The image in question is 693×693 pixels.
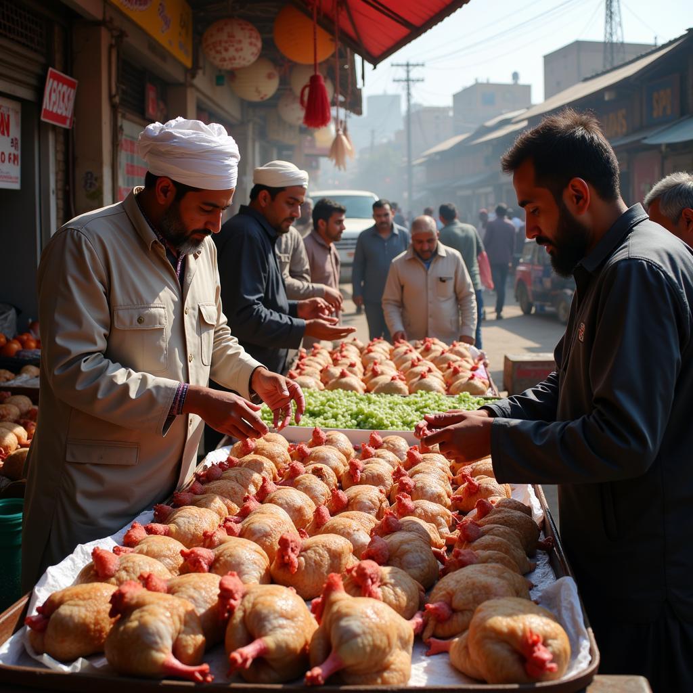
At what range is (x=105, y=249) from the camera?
245 centimetres

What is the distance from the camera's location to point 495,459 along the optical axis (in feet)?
6.53

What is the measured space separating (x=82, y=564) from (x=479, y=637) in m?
1.21

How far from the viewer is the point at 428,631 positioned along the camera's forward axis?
6.05 ft

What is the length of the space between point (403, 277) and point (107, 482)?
4665mm

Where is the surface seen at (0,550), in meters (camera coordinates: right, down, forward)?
(-1.62, 0.95, 3.37)

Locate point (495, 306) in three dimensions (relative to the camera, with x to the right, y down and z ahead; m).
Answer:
(3.54, -0.94, 17.09)

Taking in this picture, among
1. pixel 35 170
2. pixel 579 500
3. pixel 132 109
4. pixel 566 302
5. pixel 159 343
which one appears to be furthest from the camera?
pixel 566 302

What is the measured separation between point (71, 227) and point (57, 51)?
4.39 meters

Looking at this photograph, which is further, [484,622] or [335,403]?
[335,403]

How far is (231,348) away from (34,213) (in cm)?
399

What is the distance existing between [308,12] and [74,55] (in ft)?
7.31

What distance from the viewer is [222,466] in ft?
9.66

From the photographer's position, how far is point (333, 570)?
2.04m

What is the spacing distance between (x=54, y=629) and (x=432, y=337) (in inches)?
216

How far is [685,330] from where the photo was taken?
1.81 meters

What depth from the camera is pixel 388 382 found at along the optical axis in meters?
4.94

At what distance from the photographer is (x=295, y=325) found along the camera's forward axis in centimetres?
439

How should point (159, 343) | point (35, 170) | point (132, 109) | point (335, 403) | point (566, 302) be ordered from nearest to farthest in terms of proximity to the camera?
point (159, 343) → point (335, 403) → point (35, 170) → point (132, 109) → point (566, 302)

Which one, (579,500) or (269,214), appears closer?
(579,500)

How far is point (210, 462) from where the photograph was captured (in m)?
3.23

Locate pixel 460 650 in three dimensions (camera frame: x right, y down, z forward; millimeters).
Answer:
(269, 717, 1702)

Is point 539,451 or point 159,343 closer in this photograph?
point 539,451
